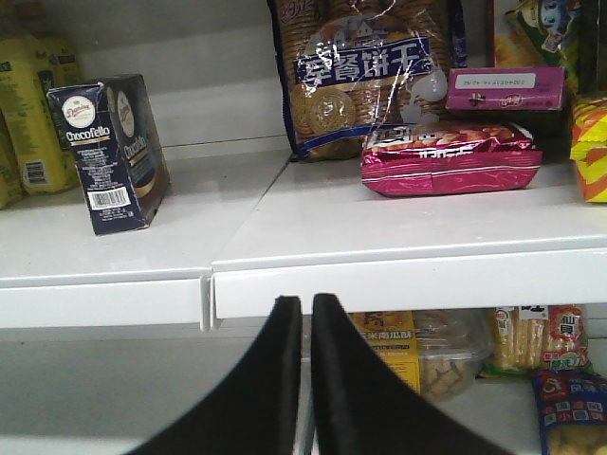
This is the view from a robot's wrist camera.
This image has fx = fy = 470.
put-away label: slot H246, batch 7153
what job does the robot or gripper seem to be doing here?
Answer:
it seems to be picking or stocking packaged goods on shelves.
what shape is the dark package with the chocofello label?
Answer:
a rectangular box
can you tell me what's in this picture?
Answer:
white shelves holding various packaged foods, with a dark two-fingered gripper poking in from the bottom.
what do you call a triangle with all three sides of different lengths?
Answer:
it's called a scalene triangle.
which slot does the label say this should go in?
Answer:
slot H246
If you measured straight from the surface at 341,391 to the red-pink snack bag near 446,156 with a ruler, what would you get?
Answer:
28.6 cm or so.
